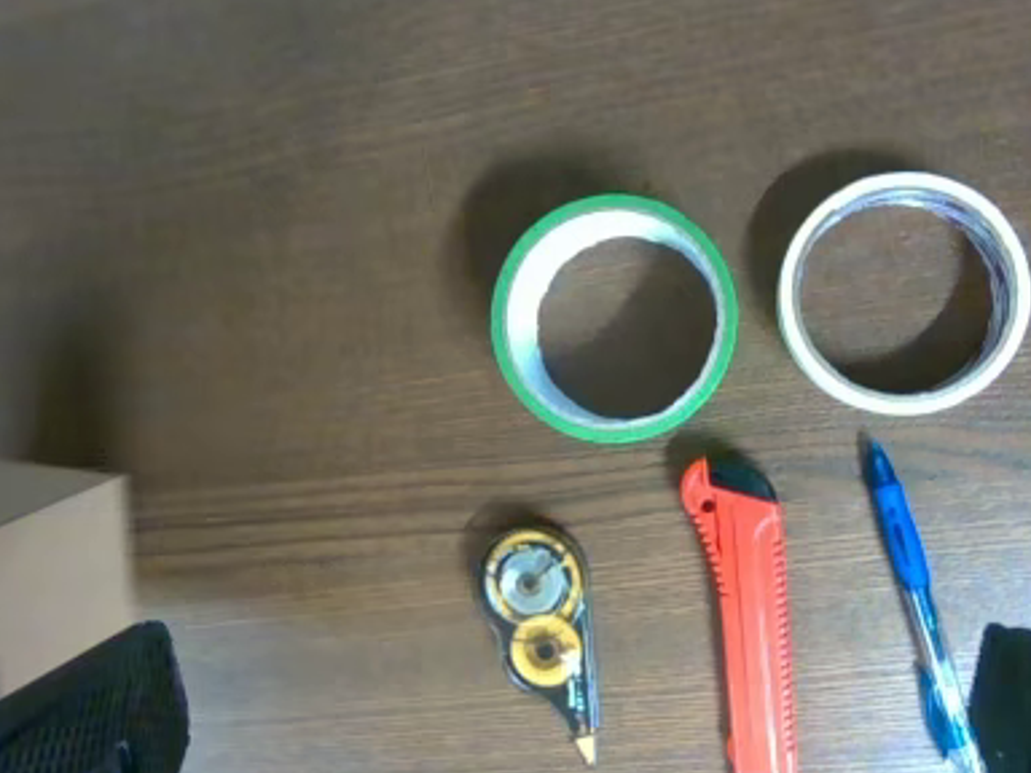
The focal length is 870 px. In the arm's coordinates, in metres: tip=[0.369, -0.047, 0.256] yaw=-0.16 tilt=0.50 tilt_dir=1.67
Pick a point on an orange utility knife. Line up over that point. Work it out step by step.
Orange utility knife: at (734, 508)
Spot straight below the gripper: (679, 471)
Gap right in the image ≈ 0.022 m
Gap up in the image ≈ -0.013 m
Image right, in the arm's axes = (cos(yaw), sin(yaw)) = (cos(-0.16), sin(-0.16)) = (0.987, -0.159)
Image up, in the arm's axes = (-sin(yaw), cos(yaw)) = (0.159, 0.987)
Move = gap right × image right + gap up × image up = 0.022 × (0.987, -0.159) + (-0.013) × (0.159, 0.987) = (0.020, -0.016) m
Target = tip + move = (0.369, -0.047) + (0.020, -0.016) = (0.389, -0.063) m
Length of the move = √(0.020² + (-0.016)²) = 0.026 m
Lined up before moving (within 0.02 m)? 0.026 ≥ 0.02, so no
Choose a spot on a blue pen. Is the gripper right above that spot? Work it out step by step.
Blue pen: at (943, 691)
Spot straight below the gripper: (679, 471)
Gap right in the image ≈ 0.102 m
Gap up in the image ≈ -0.083 m
Image right, in the arm's axes = (cos(yaw), sin(yaw)) = (cos(-0.16), sin(-0.16)) = (0.987, -0.159)
Image up, in the arm's axes = (-sin(yaw), cos(yaw)) = (0.159, 0.987)
Move = gap right × image right + gap up × image up = 0.102 × (0.987, -0.159) + (-0.083) × (0.159, 0.987) = (0.087, -0.098) m
Target = tip + move = (0.369, -0.047) + (0.087, -0.098) = (0.456, -0.145) m
Length of the move = √(0.087² + (-0.098)²) = 0.131 m
Lined up (within 0.02 m)? 0.131 ≥ 0.02, so no
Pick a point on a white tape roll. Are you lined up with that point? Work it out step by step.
White tape roll: at (924, 191)
Spot straight below the gripper: (679, 471)
Gap right in the image ≈ 0.093 m
Gap up in the image ≈ 0.108 m
Image right, in the arm's axes = (cos(yaw), sin(yaw)) = (cos(-0.16), sin(-0.16)) = (0.987, -0.159)
Image up, in the arm's axes = (-sin(yaw), cos(yaw)) = (0.159, 0.987)
Move = gap right × image right + gap up × image up = 0.093 × (0.987, -0.159) + 0.108 × (0.159, 0.987) = (0.109, 0.092) m
Target = tip + move = (0.369, -0.047) + (0.109, 0.092) = (0.478, 0.045) m
Length of the move = √(0.109² + 0.092²) = 0.143 m
Lined up (within 0.02 m)? 0.143 ≥ 0.02, so no
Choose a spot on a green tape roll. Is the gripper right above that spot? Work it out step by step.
Green tape roll: at (602, 218)
Spot straight below the gripper: (679, 471)
Gap right in the image ≈ -0.027 m
Gap up in the image ≈ 0.096 m
Image right, in the arm's axes = (cos(yaw), sin(yaw)) = (cos(-0.16), sin(-0.16)) = (0.987, -0.159)
Image up, in the arm's axes = (-sin(yaw), cos(yaw)) = (0.159, 0.987)
Move = gap right × image right + gap up × image up = -0.027 × (0.987, -0.159) + 0.096 × (0.159, 0.987) = (-0.011, 0.099) m
Target = tip + move = (0.369, -0.047) + (-0.011, 0.099) = (0.358, 0.052) m
Length of the move = √((-0.011)² + 0.099²) = 0.100 m
Lined up (within 0.02 m)? 0.100 ≥ 0.02, so no
